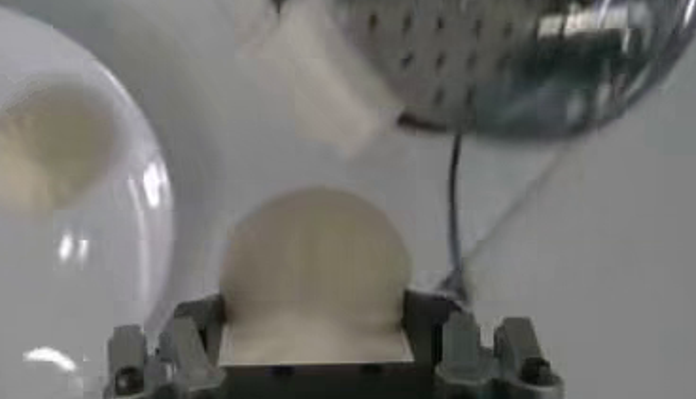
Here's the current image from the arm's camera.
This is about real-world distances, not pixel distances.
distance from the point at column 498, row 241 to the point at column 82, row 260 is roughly 0.395 metres
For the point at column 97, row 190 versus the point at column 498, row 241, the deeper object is the point at column 498, row 241.
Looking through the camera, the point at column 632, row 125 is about 0.694 metres away.
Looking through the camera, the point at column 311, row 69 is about 0.323 metres away.
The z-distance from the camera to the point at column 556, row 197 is 0.665 metres.
